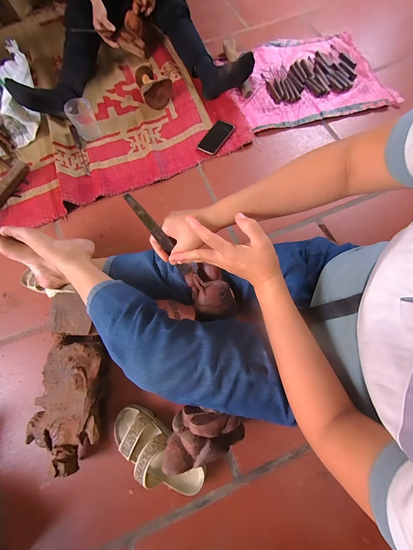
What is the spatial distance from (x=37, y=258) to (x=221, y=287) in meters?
0.473

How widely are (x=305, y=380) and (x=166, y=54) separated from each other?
1.310 meters

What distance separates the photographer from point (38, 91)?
0.758 metres

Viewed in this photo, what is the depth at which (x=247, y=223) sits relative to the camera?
301 mm

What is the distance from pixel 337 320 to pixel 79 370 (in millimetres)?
523

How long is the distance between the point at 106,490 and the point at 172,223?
62.7 centimetres

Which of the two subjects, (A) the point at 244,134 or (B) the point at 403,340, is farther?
(A) the point at 244,134

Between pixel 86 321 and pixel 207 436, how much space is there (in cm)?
36.1

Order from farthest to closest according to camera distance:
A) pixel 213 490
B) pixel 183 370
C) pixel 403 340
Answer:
pixel 213 490
pixel 183 370
pixel 403 340

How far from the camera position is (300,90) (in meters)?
0.849

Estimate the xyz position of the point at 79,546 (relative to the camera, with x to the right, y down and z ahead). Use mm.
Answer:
(-262, 561, 447)

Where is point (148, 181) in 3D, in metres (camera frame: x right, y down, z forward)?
(-0.199, -0.320, 0.744)

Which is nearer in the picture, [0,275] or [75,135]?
[0,275]

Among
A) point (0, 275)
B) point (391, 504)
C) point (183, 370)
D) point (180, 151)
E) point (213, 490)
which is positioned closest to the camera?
point (391, 504)

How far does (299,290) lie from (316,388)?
179 mm

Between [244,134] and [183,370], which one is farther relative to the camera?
[244,134]

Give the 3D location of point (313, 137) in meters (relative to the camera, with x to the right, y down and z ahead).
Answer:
(0.388, -0.502, 0.788)

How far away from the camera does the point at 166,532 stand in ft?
1.542

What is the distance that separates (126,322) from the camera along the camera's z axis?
1.219 feet

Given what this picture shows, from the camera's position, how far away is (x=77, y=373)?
480 millimetres

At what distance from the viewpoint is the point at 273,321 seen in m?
0.308

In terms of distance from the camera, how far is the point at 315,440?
0.253 metres

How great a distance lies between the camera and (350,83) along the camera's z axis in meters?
0.857
